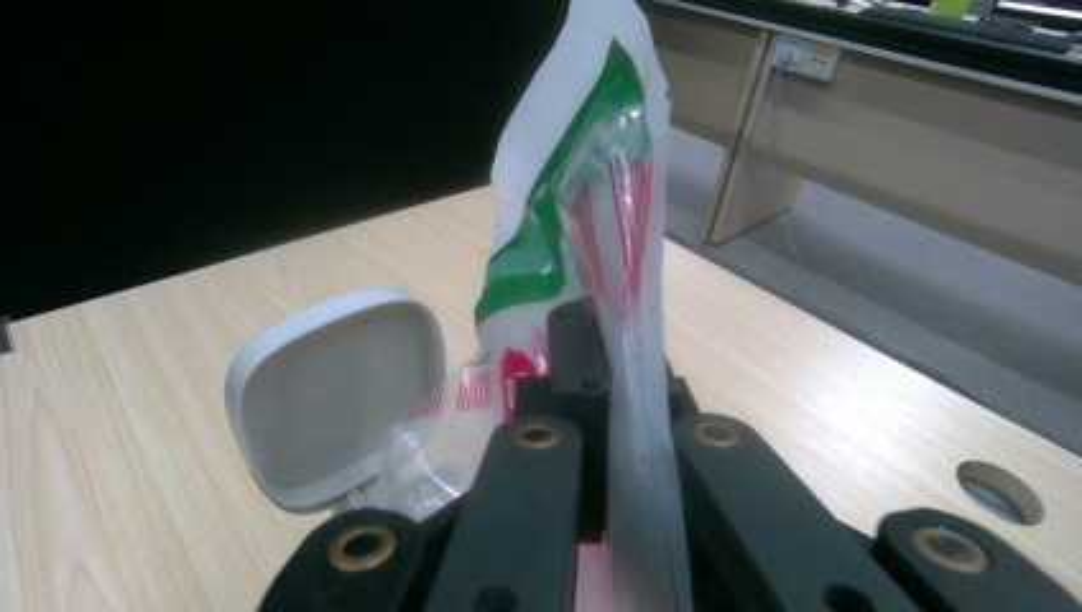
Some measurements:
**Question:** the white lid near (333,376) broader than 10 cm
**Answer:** No.

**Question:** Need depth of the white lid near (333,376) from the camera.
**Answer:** Approx. 182 mm.

